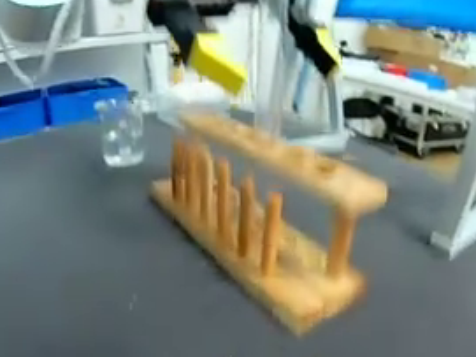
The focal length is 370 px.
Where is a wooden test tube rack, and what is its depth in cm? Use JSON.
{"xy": [306, 280], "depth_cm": 25.5}
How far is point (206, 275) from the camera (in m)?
0.279
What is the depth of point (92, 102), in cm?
157.2
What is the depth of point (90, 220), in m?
0.341
